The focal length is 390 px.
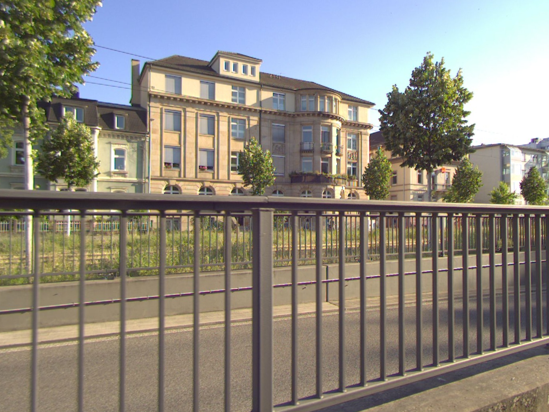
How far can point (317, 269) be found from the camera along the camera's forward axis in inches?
303

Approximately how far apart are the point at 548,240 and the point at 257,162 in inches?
864

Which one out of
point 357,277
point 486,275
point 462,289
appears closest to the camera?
point 357,277

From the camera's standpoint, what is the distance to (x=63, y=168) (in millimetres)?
19326

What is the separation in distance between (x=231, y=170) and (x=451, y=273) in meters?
36.2

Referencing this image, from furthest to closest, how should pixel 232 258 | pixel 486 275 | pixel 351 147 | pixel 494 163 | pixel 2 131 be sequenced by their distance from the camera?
pixel 494 163, pixel 351 147, pixel 2 131, pixel 486 275, pixel 232 258

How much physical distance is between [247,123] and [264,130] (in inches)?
86.3

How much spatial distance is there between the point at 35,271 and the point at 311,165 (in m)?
41.8

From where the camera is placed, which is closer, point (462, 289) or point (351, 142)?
point (462, 289)

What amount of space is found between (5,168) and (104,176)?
7563mm

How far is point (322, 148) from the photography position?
46.5 m

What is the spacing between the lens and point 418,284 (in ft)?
29.5

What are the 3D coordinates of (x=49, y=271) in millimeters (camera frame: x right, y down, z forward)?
(-3217, 901, 5901)

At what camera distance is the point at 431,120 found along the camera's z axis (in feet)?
35.7

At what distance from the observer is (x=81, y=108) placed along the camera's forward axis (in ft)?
121

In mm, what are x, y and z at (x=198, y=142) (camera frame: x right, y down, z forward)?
(-8004, -6445, 42597)

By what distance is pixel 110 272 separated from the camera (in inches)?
250

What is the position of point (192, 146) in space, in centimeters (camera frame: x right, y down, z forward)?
(-855, -606, 4240)

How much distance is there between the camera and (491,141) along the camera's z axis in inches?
2545

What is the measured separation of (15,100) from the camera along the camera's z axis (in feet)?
23.4

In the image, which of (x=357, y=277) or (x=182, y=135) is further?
(x=182, y=135)

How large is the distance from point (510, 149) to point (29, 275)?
75511mm

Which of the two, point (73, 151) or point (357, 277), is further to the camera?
point (73, 151)
